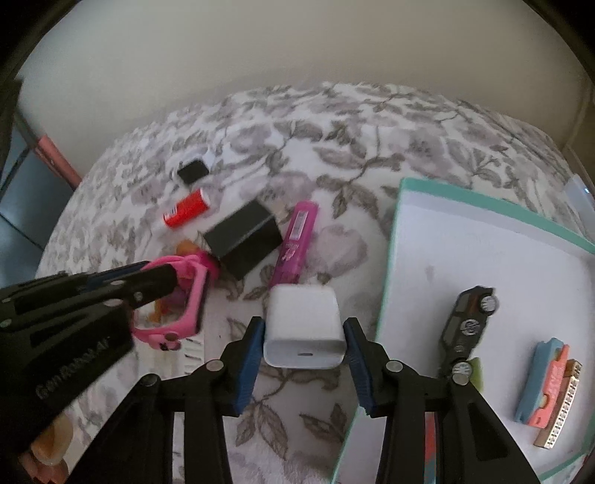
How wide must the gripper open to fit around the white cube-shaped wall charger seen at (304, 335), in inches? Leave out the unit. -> 1.5
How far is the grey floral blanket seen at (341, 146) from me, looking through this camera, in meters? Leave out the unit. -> 0.228
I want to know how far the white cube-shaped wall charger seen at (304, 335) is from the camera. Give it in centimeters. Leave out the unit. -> 10.7
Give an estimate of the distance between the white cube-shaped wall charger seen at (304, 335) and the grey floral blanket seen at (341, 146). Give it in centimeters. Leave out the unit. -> 20.7
